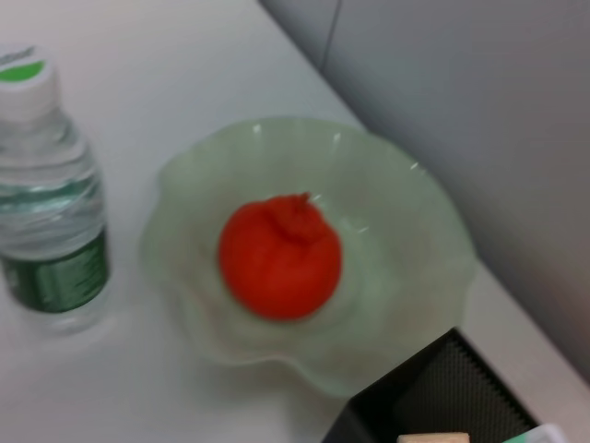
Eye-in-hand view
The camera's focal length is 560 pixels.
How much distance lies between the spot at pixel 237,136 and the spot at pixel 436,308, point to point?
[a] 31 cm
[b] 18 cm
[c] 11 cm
b

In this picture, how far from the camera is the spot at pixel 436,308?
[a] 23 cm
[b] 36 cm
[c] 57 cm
b

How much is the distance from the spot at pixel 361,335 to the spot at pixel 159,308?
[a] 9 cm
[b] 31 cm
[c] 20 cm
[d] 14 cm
d

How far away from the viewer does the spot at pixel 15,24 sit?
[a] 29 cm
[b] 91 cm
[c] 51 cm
c

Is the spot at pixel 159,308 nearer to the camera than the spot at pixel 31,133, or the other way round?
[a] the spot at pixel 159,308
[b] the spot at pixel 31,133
b

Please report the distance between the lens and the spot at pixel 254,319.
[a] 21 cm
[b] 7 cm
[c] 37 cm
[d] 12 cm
c

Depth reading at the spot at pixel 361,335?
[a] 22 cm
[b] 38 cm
b

